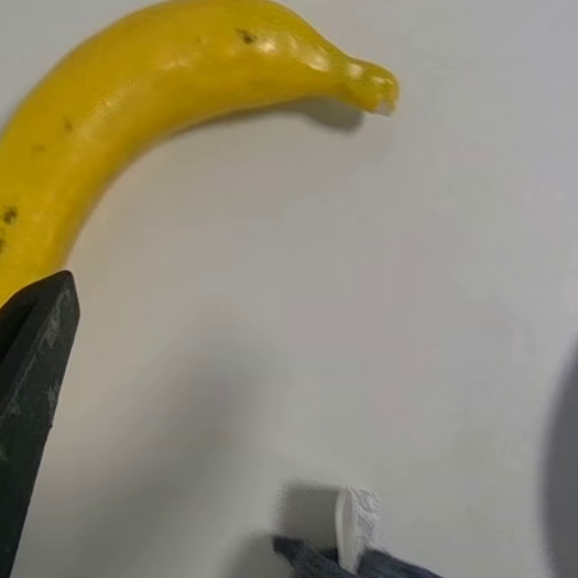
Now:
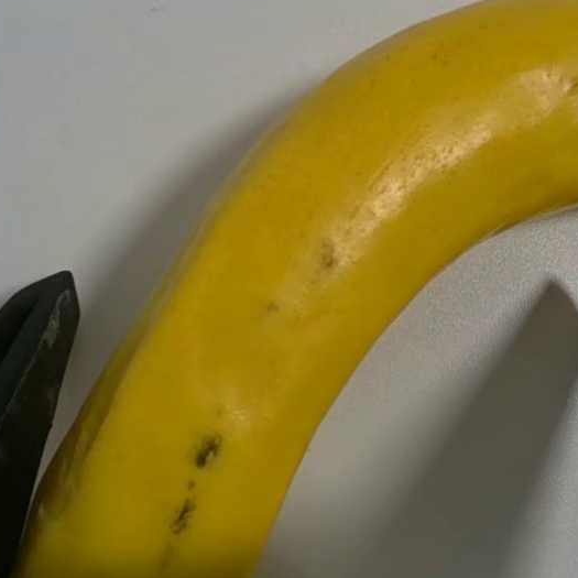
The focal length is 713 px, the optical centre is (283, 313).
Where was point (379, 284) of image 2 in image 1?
[98, 140]
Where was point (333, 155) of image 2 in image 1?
[73, 77]
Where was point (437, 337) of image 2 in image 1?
[174, 190]
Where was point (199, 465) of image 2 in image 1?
[6, 221]
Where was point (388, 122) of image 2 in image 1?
[101, 60]
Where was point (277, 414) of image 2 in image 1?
[45, 200]
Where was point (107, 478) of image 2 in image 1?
out of view
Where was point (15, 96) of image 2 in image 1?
out of view
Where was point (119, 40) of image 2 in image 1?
out of view
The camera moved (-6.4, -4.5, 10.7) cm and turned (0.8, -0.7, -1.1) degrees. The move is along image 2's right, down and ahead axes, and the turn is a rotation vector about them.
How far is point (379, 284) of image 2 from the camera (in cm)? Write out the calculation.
In image 1: (98, 140)
Lens distortion: small
Without the rotation = (98, 140) rotated by (-0.8, 0.7, 1.1) degrees = (111, 148)
Shift in x = 111 - 379 = -268 px
Pixels from centre = 111 - 283 = -172 px
Depth = (focal length * move right - pixels from centre * move ahead) / shift = (713 * (-6.4) - (-172) * 10.7) / (-268) = (-4563.2 - (-1840.4)) / (-268) = -2722.8 / (-268) = 10.2 cm
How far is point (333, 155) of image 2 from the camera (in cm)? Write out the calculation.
In image 1: (73, 77)
Lens distortion: small
Without the rotation = (73, 77) rotated by (-0.8, 0.7, 1.1) degrees = (88, 85)
Shift in x = 88 - 333 = -245 px
Pixels from centre = 88 - 283 = -195 px
Depth = (focal length * move right - pixels from centre * move ahead) / shift = (713 * (-6.4) - (-195) * 10.7) / (-245) = (-4563.2 - (-2086.5)) / (-245) = -2476.7 / (-245) = 10.1 cm
